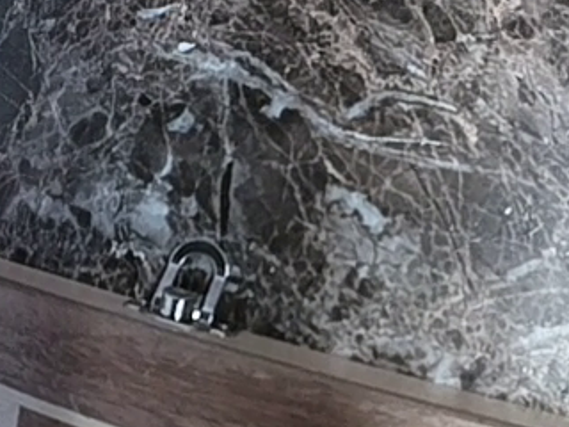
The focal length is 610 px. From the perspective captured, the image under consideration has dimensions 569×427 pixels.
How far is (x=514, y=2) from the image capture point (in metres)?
0.138

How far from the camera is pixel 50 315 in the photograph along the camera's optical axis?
12.2cm

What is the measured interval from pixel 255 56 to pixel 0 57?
0.072m

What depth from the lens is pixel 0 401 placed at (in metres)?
0.123

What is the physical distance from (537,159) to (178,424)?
0.329ft

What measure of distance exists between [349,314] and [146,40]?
0.084 metres

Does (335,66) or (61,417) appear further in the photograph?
(335,66)

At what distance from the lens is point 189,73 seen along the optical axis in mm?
147

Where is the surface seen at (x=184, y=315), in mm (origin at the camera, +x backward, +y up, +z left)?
(-130, -22, 22)

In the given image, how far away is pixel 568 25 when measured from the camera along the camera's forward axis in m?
0.136

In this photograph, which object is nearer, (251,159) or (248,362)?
(248,362)

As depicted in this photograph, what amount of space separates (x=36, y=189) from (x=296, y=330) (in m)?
0.076

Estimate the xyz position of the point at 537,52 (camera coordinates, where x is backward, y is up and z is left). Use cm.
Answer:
(-13.6, 4.0, -6.1)

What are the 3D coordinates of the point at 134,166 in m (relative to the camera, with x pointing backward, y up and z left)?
(-0.147, 0.012, 0.037)

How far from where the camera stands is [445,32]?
0.457 ft

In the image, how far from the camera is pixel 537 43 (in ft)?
0.448

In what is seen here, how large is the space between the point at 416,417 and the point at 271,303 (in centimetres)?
4.5

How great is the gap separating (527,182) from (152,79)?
0.307 ft

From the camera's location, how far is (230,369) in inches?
4.61

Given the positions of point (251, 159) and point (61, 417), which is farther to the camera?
point (251, 159)

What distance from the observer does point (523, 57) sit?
0.449ft
